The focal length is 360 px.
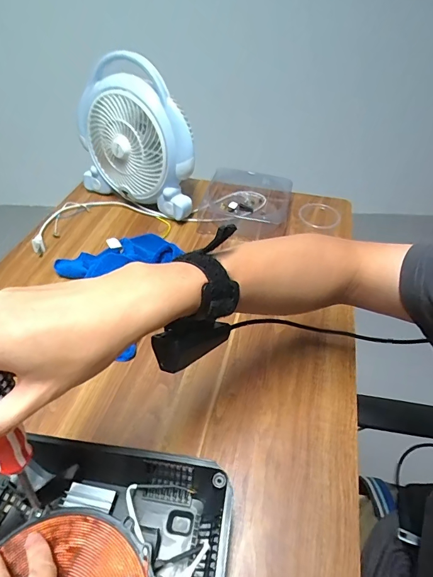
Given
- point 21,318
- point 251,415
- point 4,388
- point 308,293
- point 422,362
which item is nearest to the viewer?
point 21,318

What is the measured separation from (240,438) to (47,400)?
259 millimetres

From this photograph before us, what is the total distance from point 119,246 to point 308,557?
1.573 feet

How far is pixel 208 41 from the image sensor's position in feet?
2.16

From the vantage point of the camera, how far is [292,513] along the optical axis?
1.209 feet

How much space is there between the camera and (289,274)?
31.8 cm

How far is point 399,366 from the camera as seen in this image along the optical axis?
56.6cm

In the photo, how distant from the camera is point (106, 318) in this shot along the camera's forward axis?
226mm

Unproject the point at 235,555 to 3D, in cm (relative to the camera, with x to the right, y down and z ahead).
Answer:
(1.8, 25.5, 34.4)

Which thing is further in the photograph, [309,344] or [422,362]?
[422,362]

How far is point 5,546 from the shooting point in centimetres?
31.0

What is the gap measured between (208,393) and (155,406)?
68mm

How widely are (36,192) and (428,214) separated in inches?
86.96

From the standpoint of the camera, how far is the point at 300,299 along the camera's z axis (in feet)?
1.11

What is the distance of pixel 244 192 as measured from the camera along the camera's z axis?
0.80 meters

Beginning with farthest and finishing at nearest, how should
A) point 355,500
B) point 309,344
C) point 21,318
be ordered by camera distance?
point 309,344, point 355,500, point 21,318

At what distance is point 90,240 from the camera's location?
0.69 m

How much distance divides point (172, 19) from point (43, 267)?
0.58 meters

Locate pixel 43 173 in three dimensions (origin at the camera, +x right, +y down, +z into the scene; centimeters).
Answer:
(-91.0, -60.8, 189.7)

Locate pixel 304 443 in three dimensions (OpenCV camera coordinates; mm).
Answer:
(103, 181, 420)

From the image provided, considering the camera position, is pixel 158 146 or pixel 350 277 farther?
pixel 158 146

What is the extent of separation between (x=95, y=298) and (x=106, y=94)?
56.6cm

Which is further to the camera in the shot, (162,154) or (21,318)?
(162,154)
